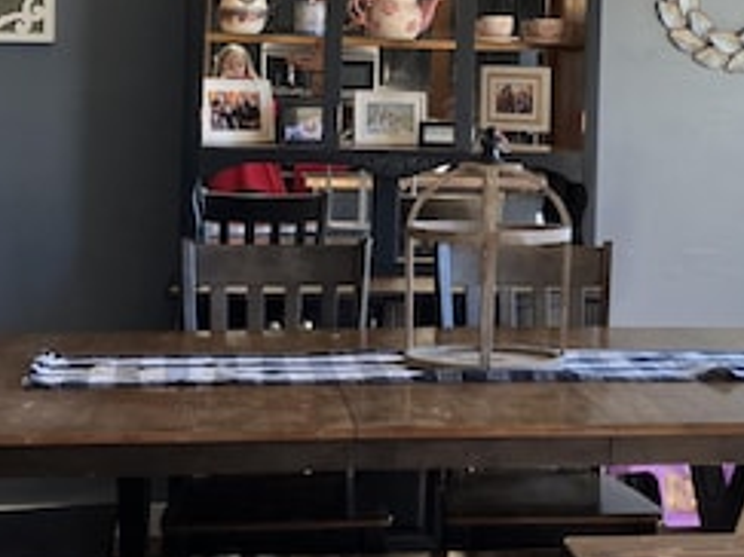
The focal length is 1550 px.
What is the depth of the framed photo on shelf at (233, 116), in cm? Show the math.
Opposite edges: (200, 112), (275, 112)
Actual span ≈ 20.8 cm
Apparent span = 275 − 200 = 75 px
Depth = focal length × actual span / apparent span = 1550 × 20.8 / 75 = 429.9 cm
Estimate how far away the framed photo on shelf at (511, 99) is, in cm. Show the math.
Opposite edges: (515, 65), (515, 142)
Actual span ≈ 22.3 cm
Apparent span = 142 − 65 = 77 px
Depth = focal length × actual span / apparent span = 1550 × 22.3 / 77 = 448.9 cm
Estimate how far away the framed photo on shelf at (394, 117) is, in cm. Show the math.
Opposite edges: (352, 115), (426, 115)
Actual span ≈ 20.7 cm
Apparent span = 426 − 352 = 74 px
Depth = focal length × actual span / apparent span = 1550 × 20.7 / 74 = 433.6 cm
